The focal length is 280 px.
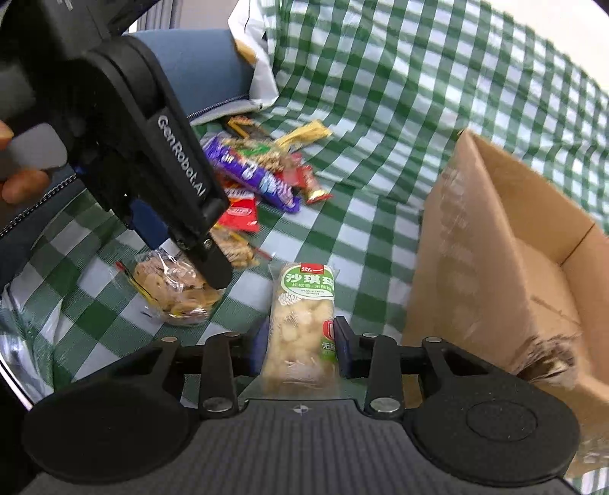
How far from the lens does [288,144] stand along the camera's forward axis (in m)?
0.367

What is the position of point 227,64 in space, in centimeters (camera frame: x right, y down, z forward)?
(-12.1, -30.9, 37.5)

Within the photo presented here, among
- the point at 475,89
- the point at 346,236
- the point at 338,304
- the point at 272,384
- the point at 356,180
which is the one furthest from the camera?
the point at 475,89

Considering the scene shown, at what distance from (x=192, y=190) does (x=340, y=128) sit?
45.2 cm

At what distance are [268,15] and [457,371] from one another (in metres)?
0.596

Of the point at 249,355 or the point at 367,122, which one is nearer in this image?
the point at 249,355

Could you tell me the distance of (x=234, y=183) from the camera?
0.281 meters

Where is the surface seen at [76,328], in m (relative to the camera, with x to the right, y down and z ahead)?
(-0.156, 0.051, 0.147)

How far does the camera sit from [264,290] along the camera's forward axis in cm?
21.8

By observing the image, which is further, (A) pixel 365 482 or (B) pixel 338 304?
(B) pixel 338 304

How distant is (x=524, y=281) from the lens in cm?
9.1

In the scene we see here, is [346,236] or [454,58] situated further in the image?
[454,58]

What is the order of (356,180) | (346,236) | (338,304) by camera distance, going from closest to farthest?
(338,304), (346,236), (356,180)

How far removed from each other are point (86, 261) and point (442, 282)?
0.882 feet

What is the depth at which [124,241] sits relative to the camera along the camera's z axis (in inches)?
8.31

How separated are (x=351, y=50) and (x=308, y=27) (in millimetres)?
100

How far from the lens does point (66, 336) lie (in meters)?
0.140

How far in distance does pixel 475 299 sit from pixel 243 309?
15.3 cm

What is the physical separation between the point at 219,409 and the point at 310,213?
0.263m

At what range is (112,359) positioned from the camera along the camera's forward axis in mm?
144

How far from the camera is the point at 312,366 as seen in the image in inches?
4.79

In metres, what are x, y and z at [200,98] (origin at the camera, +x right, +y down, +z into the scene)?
(-0.152, -0.236, 0.363)

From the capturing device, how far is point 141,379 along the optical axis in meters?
0.062
